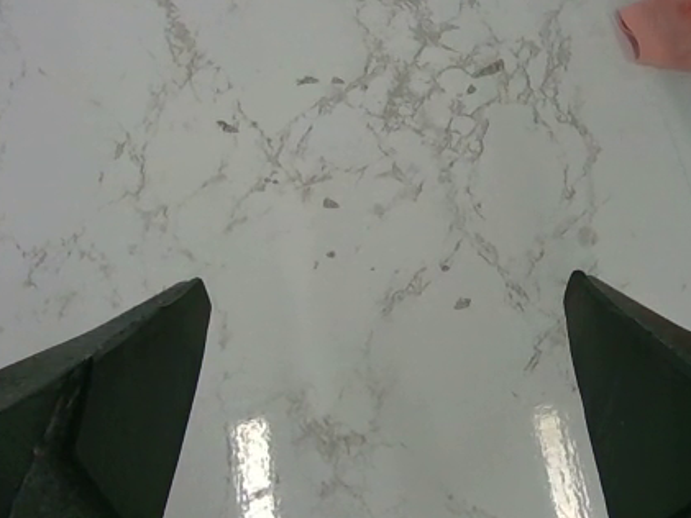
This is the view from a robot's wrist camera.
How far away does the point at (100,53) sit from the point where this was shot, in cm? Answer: 44.5 centimetres.
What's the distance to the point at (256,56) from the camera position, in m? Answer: 0.441 metres.
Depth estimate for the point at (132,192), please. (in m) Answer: 0.416 metres.
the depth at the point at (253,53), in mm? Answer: 442 millimetres.
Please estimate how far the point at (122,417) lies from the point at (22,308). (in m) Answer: 0.331 metres.
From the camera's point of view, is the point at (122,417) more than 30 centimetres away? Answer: Nope.
